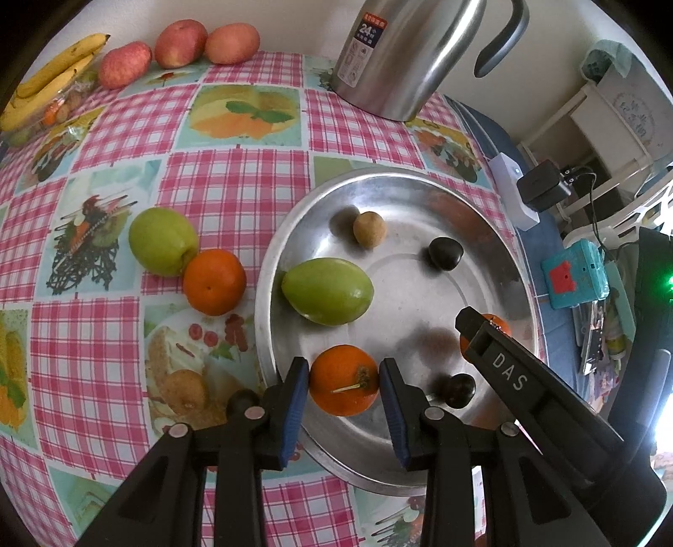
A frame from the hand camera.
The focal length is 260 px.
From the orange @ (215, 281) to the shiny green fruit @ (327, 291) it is 2.3 inches.
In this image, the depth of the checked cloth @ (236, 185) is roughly 6.7 inches.
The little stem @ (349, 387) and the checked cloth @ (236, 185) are 6.3 inches apart.
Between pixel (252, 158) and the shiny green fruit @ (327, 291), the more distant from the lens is pixel (252, 158).
